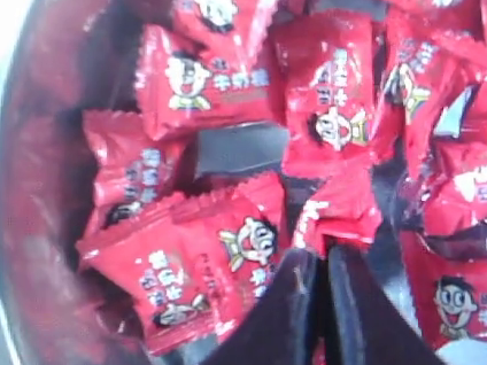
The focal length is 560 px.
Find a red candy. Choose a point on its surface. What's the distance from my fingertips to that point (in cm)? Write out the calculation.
Where the fingertips would meet: pixel (324, 288), depth ≈ 12.0 cm
Red candy: pixel (188, 87), depth ≈ 14.1 cm
Ahead = object depth − fingertip depth = 14.1 − 12.0 = 2.1 cm
Right of the fingertips ≈ -3.4 cm
Down from the fingertips ≈ -4.4 cm
Straight-line distance = √(ahead² + right² + down²) = √(2.1² + (-3.4)² + (-4.4)²) = 5.9 cm
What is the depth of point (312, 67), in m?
0.143
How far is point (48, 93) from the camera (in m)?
0.142
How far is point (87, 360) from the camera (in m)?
0.152
